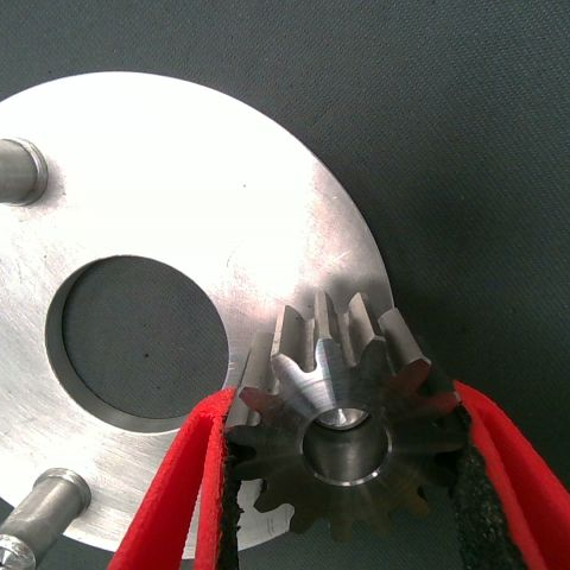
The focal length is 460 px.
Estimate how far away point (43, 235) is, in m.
0.112
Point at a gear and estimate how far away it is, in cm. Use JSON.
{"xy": [348, 436], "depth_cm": 8.4}
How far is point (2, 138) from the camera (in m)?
0.107
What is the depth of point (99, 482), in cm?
12.9
